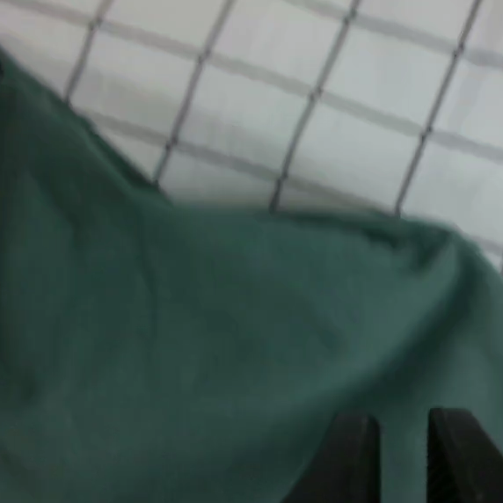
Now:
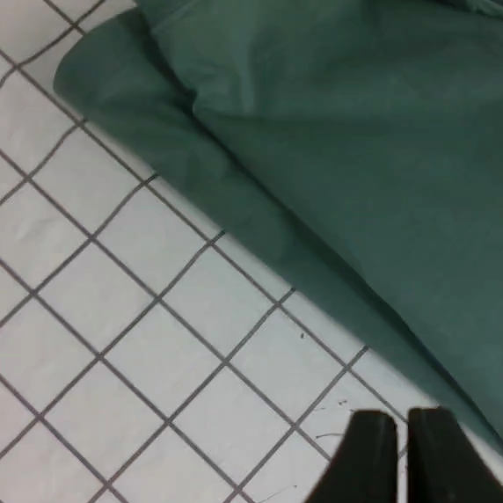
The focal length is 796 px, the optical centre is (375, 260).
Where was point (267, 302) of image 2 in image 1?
out of view
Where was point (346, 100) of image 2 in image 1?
out of view
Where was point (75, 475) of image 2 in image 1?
out of view
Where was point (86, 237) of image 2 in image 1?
out of view
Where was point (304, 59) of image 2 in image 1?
out of view
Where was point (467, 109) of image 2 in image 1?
out of view
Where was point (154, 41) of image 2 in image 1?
out of view
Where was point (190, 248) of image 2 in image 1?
out of view
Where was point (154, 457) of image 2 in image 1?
out of view
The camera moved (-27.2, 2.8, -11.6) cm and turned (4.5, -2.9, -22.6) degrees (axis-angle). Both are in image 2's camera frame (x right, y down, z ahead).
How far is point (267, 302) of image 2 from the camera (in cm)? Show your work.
Match in image 1: out of view, so can't triangulate
Depth ≈ 40.8 cm
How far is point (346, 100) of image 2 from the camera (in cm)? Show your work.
Match in image 1: out of view, so can't triangulate
Depth ≈ 39.6 cm
